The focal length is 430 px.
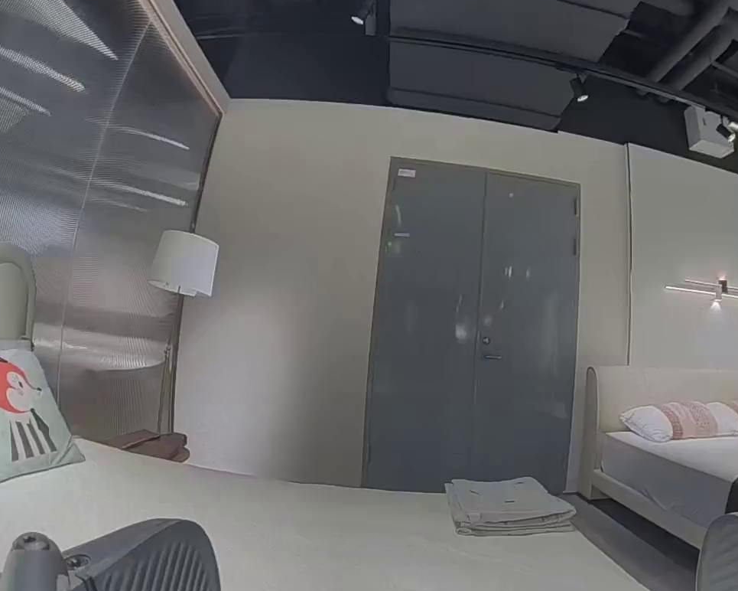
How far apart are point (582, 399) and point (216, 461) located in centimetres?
260.2

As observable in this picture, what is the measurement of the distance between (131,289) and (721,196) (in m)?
4.548

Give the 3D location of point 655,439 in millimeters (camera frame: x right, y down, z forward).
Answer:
(1667, 869, 2095)

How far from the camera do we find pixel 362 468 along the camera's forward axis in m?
2.778

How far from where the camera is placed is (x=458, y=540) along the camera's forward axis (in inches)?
34.50

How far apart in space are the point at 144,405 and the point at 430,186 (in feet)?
7.855

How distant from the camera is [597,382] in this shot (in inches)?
101.43

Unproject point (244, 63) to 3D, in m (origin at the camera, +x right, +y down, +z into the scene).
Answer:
(-1.121, -1.905, 3.281)

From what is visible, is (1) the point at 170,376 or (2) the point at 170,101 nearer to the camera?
(2) the point at 170,101

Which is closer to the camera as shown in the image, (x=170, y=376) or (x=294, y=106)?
(x=170, y=376)

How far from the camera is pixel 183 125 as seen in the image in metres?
2.696

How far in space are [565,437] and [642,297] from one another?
121.4cm

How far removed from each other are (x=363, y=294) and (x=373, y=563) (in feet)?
7.360

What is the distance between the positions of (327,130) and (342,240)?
871 mm

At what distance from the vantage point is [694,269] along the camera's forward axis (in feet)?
9.198

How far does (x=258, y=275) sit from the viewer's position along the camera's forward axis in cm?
298.8

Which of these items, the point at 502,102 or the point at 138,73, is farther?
the point at 502,102

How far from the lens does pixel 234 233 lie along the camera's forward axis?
3.045m

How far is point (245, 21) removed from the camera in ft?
10.946

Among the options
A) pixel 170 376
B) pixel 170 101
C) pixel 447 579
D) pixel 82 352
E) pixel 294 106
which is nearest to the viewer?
pixel 447 579

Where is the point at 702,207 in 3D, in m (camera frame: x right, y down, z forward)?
(2.772, -0.787, 2.874)

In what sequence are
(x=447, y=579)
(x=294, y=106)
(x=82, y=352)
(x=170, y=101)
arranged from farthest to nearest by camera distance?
1. (x=294, y=106)
2. (x=170, y=101)
3. (x=82, y=352)
4. (x=447, y=579)

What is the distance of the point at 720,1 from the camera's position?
1.844 meters
